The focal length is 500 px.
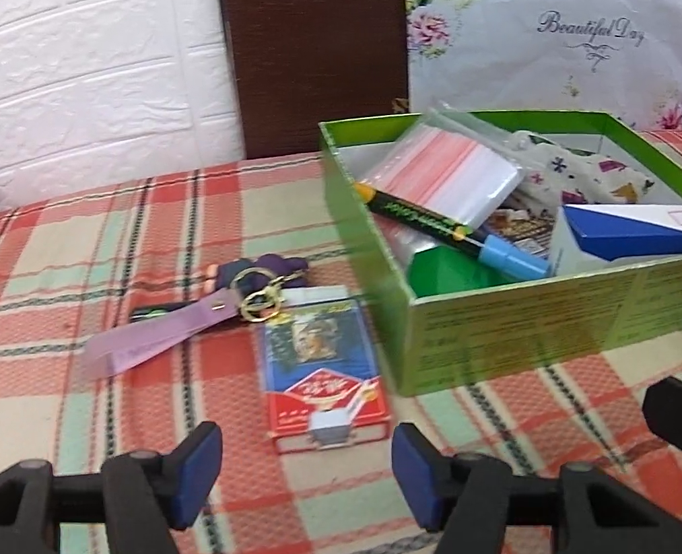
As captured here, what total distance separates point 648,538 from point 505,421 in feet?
0.624

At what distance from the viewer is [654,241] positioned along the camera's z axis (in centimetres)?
24.5

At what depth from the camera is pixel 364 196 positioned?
319mm

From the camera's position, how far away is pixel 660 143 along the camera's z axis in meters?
0.520

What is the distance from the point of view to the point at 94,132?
0.450 m

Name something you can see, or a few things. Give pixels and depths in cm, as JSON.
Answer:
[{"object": "blue-and-red card pack", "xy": [321, 377], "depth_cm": 25.1}, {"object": "lilac strap", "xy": [146, 344], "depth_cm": 27.2}, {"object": "white brick wall", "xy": [15, 50], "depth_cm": 37.3}, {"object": "bright green box", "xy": [574, 320], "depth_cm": 24.8}]

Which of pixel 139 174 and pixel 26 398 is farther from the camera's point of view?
pixel 139 174

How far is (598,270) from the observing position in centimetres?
25.1

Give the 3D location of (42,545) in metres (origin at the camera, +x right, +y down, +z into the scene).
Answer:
(-0.043, 0.039, 0.056)

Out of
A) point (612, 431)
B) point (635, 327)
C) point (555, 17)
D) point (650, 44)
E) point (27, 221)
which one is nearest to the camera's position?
point (612, 431)

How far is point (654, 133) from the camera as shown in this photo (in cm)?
54.8

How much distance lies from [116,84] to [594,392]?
471 mm

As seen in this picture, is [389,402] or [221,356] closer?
[389,402]

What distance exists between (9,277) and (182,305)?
6.84 inches

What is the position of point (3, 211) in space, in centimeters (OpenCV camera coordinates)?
(-36.9, -8.1, 46.1)

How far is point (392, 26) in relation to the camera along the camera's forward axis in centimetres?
44.1

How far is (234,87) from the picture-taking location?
46.1cm

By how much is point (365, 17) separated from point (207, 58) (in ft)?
0.507
